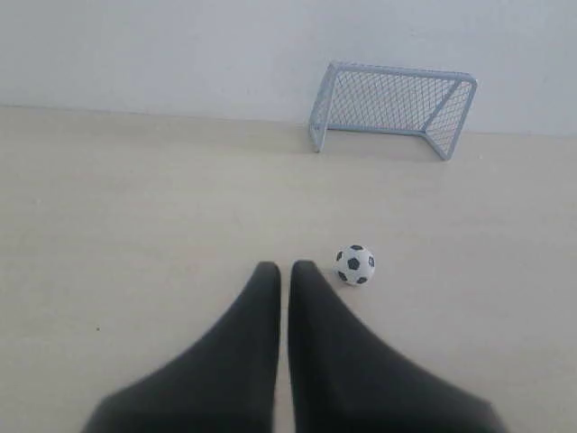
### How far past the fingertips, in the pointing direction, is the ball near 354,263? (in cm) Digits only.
23.3

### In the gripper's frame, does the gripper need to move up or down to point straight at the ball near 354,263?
down

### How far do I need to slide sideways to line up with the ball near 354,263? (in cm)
5.6 to the right

